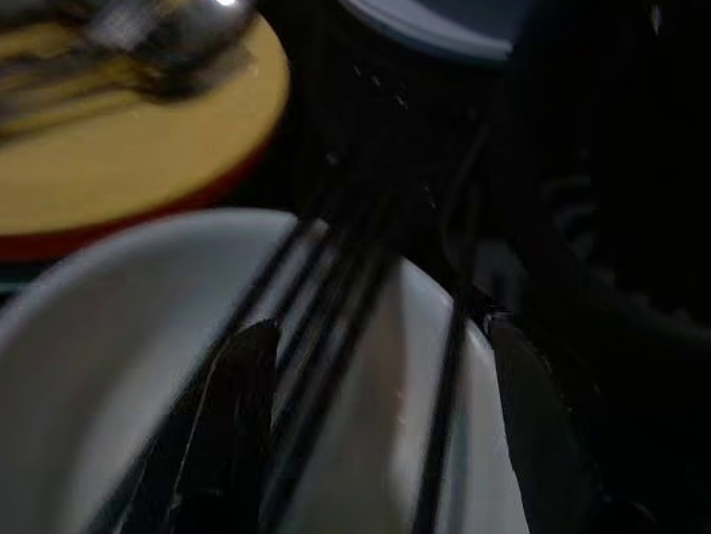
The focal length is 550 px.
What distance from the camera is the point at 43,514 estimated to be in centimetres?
12.9

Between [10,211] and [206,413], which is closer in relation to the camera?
[206,413]

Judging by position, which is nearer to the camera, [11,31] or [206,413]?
[206,413]

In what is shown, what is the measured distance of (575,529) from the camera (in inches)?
2.75

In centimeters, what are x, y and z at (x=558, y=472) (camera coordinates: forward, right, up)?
(7.6, 2.8, -2.9)

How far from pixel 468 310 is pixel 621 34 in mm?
103

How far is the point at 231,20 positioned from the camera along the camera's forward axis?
25.4 cm

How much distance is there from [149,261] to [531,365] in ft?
0.38

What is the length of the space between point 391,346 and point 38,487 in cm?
10.2

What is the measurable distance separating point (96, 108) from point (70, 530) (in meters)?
0.17

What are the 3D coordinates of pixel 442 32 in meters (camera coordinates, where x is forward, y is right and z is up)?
(0.345, 0.056, 0.150)

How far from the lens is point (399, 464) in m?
0.16

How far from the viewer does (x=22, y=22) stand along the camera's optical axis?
0.775ft

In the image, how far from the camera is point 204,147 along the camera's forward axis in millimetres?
214

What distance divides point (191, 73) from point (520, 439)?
0.726 feet

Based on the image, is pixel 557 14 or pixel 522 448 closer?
pixel 522 448

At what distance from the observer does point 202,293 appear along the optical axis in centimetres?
16.8

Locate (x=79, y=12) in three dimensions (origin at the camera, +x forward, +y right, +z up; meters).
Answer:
(0.247, -0.129, 0.119)

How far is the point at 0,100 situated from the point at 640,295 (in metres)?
0.25

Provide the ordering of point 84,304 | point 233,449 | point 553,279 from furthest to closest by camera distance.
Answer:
point 553,279
point 84,304
point 233,449

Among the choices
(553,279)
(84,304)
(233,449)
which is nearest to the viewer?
(233,449)

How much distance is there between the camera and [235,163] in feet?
0.67

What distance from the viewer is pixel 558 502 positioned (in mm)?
75
